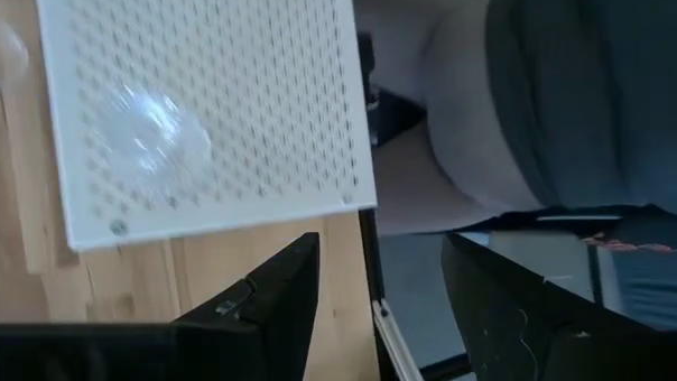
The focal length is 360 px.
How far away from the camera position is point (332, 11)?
1.044 ft

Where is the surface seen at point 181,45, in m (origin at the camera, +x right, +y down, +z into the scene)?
(-0.119, -0.110, 0.277)

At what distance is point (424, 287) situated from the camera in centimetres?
143.7

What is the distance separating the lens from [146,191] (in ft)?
0.871

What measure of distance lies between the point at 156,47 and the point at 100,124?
7.0cm

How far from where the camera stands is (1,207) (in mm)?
363

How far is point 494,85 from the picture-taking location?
634 mm

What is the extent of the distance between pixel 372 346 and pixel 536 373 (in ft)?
1.509

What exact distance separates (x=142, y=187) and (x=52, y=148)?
0.642 feet

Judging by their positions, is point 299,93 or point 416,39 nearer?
point 299,93

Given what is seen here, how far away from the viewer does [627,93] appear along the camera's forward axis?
539 millimetres

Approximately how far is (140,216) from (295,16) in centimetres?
20.2

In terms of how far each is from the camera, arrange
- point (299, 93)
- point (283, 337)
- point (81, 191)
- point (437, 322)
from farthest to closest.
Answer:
point (437, 322), point (299, 93), point (81, 191), point (283, 337)

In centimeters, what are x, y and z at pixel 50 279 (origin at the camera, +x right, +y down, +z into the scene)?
(-29.3, 9.1, 37.4)

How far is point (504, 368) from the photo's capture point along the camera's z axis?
0.070 m

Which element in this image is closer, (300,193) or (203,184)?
(203,184)

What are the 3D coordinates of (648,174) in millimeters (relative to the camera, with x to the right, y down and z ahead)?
(491, -26, 555)

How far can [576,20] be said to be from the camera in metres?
0.571

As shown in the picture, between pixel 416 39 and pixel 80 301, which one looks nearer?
pixel 80 301

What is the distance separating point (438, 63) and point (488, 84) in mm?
114

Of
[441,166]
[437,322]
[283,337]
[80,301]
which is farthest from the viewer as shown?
[437,322]

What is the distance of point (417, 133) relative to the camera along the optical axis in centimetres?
77.2

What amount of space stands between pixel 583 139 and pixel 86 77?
0.670 m
